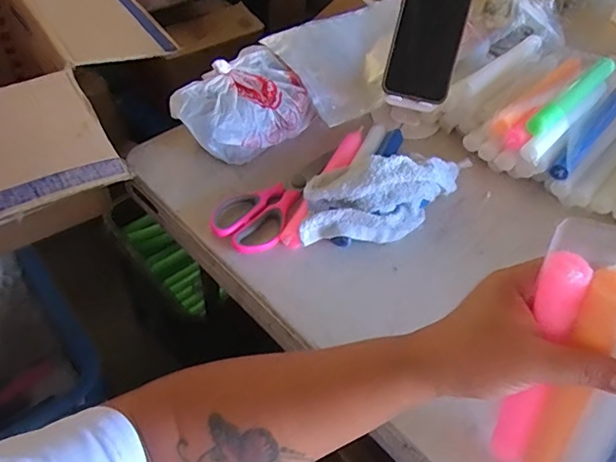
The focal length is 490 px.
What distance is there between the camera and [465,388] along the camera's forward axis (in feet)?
0.951

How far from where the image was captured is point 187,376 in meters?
0.342

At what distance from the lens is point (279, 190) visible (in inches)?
21.83

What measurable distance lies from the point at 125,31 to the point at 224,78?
42.0cm

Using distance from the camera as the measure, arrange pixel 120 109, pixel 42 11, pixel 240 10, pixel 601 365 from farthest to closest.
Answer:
pixel 240 10
pixel 120 109
pixel 42 11
pixel 601 365

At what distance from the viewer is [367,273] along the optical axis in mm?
508

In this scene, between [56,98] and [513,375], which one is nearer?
[513,375]

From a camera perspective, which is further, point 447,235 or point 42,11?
point 42,11

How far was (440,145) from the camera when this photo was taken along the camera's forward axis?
0.690 metres

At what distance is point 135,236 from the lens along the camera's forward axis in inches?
41.83

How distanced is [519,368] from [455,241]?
28.6 cm

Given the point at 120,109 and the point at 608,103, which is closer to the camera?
the point at 608,103

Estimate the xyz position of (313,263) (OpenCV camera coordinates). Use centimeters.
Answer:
(0.6, 3.3, 50.6)

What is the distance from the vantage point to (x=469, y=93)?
24.88 inches

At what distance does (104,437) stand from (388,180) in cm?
35.1

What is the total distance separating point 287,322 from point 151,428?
18.6 cm

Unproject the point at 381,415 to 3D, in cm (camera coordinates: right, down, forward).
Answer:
(4.7, 11.8, 31.4)

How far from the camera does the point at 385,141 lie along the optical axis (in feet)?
2.054

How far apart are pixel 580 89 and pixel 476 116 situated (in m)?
0.129

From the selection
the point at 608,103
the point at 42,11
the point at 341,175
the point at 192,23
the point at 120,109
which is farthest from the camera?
the point at 192,23

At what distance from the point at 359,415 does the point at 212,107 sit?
38.1cm

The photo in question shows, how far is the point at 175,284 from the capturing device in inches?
41.59

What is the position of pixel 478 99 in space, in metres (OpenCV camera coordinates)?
(0.220, -0.169, 0.634)
